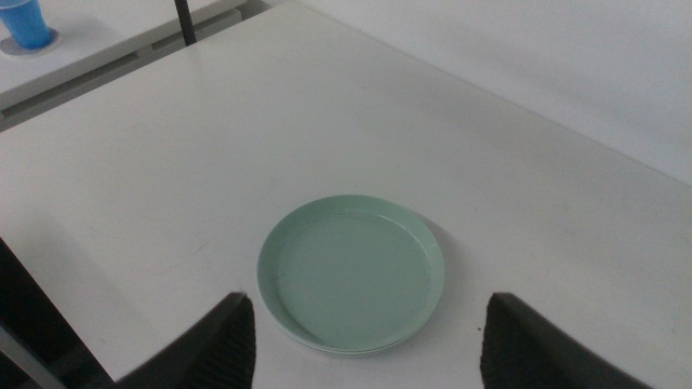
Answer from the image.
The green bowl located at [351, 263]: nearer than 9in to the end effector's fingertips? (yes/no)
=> No
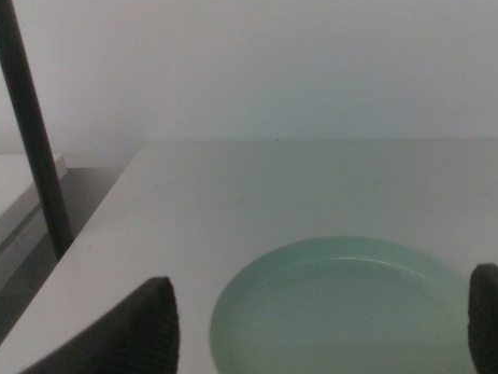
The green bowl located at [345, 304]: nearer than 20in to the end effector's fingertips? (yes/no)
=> Yes
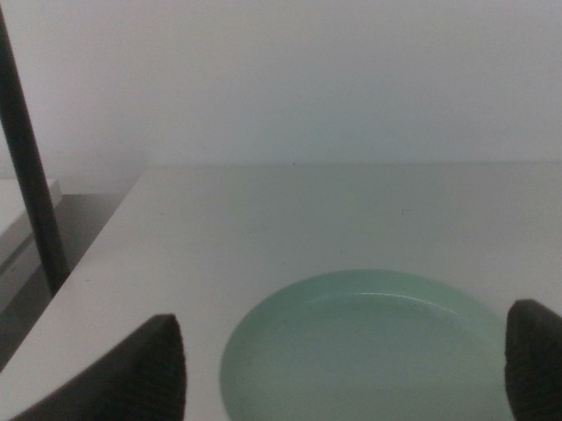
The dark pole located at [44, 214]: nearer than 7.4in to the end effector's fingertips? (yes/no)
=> No
